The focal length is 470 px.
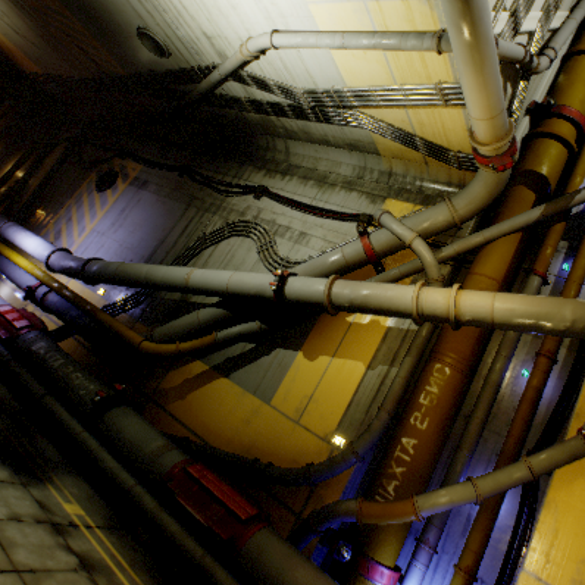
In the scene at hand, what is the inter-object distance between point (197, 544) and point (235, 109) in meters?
8.49

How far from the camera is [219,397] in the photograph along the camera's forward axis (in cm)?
906

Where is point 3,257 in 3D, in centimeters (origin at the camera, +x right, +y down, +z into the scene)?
(-772, -106, 1358)

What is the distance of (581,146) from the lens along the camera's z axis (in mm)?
8131

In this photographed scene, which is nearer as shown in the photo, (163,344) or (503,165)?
(503,165)

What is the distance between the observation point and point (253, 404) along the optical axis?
864 cm

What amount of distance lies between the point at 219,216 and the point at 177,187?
7.07 ft

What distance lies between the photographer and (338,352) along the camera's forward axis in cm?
828

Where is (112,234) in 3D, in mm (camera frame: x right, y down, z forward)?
(-4743, -1646, 13036)

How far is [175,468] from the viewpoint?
7.37 metres

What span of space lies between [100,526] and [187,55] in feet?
28.4

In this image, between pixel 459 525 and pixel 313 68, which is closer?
pixel 459 525

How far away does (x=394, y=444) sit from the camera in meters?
6.97

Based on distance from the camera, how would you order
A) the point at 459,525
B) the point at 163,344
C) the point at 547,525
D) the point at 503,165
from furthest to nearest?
the point at 163,344 > the point at 459,525 > the point at 503,165 > the point at 547,525

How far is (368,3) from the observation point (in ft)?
19.3

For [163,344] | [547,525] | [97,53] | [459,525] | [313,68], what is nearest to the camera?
[547,525]

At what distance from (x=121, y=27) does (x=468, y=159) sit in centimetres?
833

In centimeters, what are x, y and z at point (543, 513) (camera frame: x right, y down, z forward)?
(313, 269, 597)

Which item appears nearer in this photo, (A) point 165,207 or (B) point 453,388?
(B) point 453,388

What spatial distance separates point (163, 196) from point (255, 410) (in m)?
6.84

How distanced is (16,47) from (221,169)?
31.0ft

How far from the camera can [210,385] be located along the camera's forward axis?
9269 mm

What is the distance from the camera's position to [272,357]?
29.1 feet
